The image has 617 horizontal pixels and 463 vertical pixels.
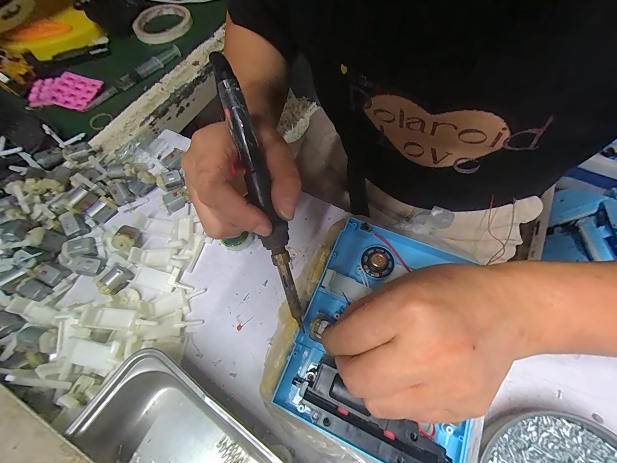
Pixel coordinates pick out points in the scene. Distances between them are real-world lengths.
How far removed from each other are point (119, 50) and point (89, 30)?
16.9 cm

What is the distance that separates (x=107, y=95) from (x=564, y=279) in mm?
547

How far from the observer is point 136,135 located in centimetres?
33.9

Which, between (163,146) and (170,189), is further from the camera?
(163,146)

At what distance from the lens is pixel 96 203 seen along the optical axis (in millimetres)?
289

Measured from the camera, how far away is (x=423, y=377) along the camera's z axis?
12.9cm

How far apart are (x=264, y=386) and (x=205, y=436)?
6.8cm

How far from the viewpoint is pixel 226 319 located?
0.836 feet

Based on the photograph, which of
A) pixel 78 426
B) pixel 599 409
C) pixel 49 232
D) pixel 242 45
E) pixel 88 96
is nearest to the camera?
pixel 78 426

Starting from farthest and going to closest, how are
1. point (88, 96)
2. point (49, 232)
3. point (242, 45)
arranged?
point (88, 96), point (242, 45), point (49, 232)

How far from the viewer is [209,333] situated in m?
0.25

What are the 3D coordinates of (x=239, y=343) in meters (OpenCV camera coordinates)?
(-0.064, 0.104, 0.246)

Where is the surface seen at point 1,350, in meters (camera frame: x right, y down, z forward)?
(-0.265, 0.103, 0.230)

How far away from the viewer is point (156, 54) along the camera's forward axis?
407 millimetres

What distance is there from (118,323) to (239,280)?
0.11 m

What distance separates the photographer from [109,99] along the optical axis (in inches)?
15.17

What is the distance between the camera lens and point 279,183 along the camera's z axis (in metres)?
0.18

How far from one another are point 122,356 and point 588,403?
1.285 feet

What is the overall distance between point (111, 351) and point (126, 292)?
63 mm

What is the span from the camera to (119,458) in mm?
207

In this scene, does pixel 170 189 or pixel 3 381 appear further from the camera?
pixel 170 189

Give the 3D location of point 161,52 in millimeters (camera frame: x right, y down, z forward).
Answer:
(-231, -280, 416)
